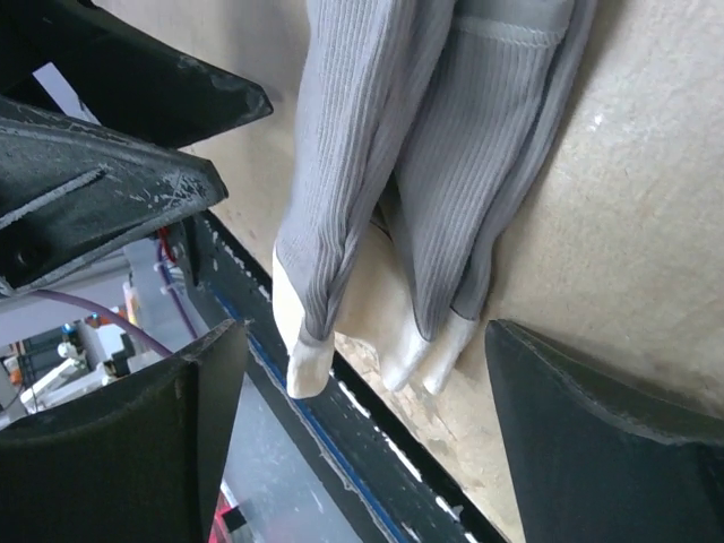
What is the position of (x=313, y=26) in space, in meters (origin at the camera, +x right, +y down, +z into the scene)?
(-0.011, -0.057, 0.116)

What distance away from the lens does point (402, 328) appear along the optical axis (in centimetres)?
15.5

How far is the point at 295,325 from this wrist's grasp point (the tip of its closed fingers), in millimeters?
23

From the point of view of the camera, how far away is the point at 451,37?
0.112 meters

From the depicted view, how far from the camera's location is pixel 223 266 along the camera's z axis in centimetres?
36.3

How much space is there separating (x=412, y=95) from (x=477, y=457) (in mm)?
136

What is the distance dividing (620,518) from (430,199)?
8.4 cm

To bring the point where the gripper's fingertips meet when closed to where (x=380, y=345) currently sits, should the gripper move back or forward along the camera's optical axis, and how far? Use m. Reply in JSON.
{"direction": "forward", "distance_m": 0.023}

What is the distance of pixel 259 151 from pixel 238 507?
607mm

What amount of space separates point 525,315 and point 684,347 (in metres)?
0.043

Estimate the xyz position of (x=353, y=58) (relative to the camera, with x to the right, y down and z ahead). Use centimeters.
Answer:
(-0.2, -4.6, 10.8)

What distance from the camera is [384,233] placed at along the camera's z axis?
0.156 m

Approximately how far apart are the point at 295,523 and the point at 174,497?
38.5 centimetres

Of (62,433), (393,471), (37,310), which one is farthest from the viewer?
(37,310)

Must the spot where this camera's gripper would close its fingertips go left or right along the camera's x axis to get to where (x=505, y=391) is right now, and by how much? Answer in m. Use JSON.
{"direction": "right", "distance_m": 0.036}

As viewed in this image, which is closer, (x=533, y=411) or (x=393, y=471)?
(x=533, y=411)

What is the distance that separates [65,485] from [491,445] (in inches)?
5.72

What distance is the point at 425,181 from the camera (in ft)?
0.424

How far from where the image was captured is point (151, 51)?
19.5 centimetres

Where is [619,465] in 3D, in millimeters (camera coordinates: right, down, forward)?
(37, 28, 69)

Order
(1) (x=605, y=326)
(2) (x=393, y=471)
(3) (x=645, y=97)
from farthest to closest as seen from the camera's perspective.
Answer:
(2) (x=393, y=471) → (1) (x=605, y=326) → (3) (x=645, y=97)

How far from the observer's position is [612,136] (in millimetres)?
103

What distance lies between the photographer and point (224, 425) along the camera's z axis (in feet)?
0.414

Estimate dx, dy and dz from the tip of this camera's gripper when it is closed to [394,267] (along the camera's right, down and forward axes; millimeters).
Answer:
(9, -19, 7)

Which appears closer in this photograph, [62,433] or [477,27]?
[62,433]

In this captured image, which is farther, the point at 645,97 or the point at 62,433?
the point at 645,97

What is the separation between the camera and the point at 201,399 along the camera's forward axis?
0.108 metres
